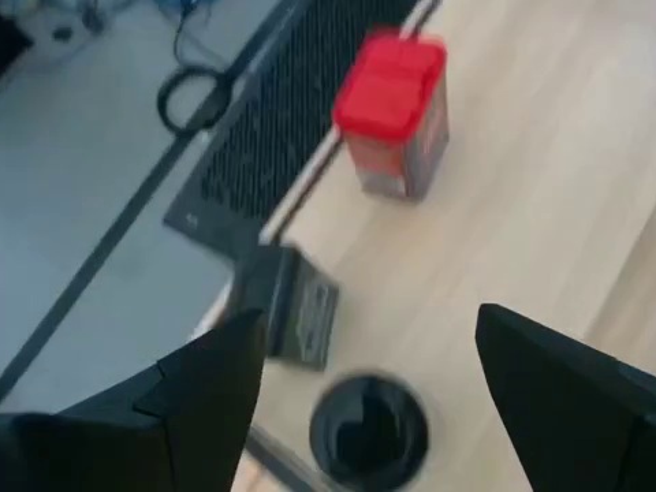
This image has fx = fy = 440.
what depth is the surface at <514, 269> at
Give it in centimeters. 26.3cm
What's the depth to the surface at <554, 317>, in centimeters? 24.8cm
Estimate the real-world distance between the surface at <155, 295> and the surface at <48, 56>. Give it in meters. 1.301m
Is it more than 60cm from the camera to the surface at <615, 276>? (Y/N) N
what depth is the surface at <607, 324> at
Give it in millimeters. 367mm
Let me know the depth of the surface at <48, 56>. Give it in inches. 75.5in
